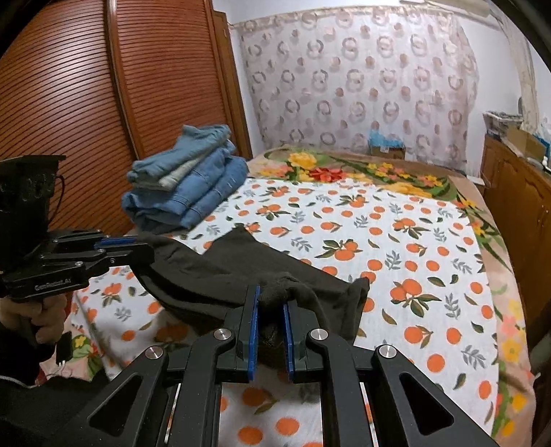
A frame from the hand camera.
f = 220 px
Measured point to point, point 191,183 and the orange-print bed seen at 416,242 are 39.3 cm apart.
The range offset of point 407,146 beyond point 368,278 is 143.5 cm.
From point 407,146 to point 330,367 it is 212.9 cm.
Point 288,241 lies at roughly 33.0 cm from the camera.
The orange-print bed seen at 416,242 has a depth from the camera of 28.2 cm.
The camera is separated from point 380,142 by 168.7 cm.
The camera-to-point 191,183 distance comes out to 39.4 cm.
